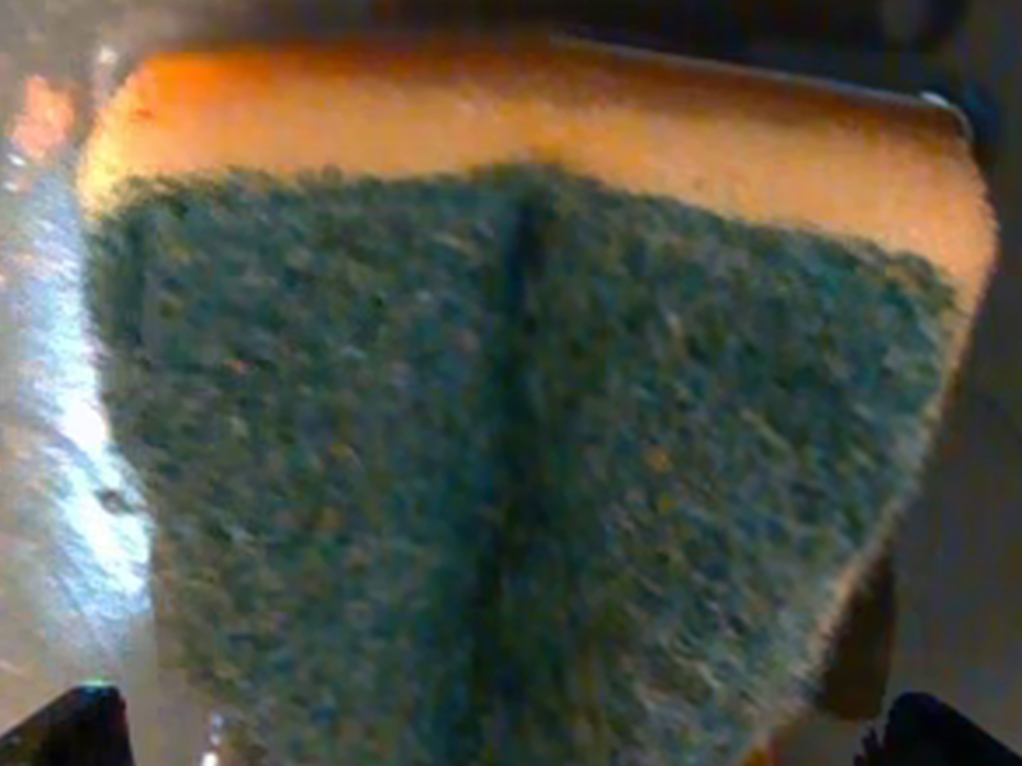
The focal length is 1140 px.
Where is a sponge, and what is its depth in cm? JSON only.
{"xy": [537, 292], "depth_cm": 6.7}
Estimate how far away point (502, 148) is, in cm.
6.4
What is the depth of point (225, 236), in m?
0.064
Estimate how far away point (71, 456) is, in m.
0.100
